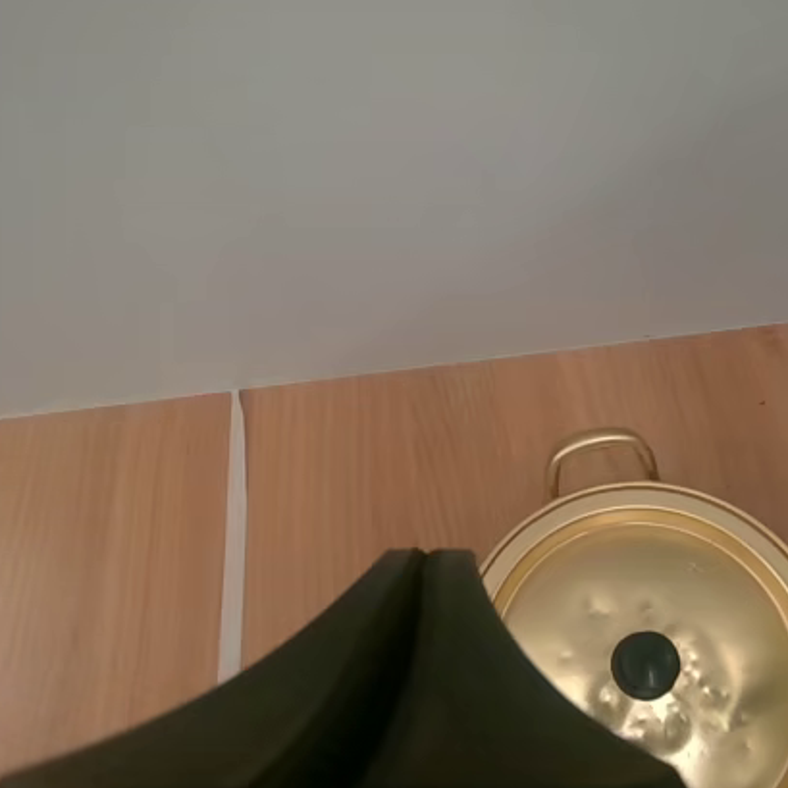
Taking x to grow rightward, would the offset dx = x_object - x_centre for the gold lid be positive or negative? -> positive
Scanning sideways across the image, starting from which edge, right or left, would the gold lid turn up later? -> left
